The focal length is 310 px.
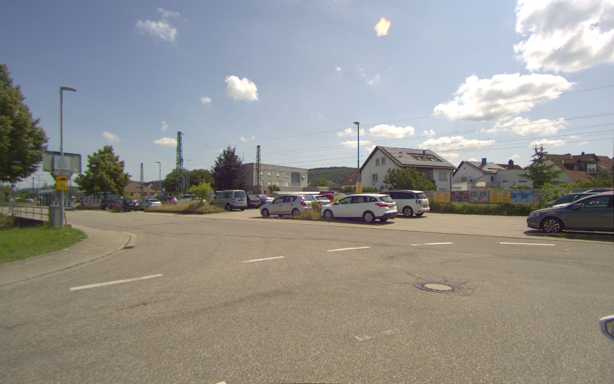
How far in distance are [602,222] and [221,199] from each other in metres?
25.6

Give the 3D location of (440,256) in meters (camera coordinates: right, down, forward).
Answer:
(3.30, 1.50, 7.92)

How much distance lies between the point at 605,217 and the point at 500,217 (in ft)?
21.3

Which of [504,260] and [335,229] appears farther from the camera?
[335,229]

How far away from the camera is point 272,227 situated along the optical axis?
584 inches

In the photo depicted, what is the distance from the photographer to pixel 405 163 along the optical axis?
4773cm

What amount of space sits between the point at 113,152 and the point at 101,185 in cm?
631

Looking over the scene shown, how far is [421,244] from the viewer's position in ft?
31.9

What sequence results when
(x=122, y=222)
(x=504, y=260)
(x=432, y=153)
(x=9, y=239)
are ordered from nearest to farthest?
(x=504, y=260) < (x=9, y=239) < (x=122, y=222) < (x=432, y=153)

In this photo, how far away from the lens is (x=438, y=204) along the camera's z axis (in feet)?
78.9

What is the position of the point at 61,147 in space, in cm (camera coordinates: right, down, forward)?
(-1139, -205, 1444)

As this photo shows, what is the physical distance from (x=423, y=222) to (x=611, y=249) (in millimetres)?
6996

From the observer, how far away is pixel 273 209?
2116 cm

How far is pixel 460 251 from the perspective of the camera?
8.51m

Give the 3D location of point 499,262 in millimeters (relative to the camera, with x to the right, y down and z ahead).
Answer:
(4260, 1464, 7032)

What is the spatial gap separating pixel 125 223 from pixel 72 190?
7730cm

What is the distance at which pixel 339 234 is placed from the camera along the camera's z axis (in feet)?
39.1

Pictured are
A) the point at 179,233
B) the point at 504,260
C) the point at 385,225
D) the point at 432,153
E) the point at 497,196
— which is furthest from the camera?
the point at 432,153

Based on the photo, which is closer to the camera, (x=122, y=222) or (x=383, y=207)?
(x=383, y=207)

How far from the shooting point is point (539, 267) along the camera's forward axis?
6.59 meters

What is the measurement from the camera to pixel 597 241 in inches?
376

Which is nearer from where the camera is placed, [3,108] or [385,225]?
[385,225]

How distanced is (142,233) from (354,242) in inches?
360
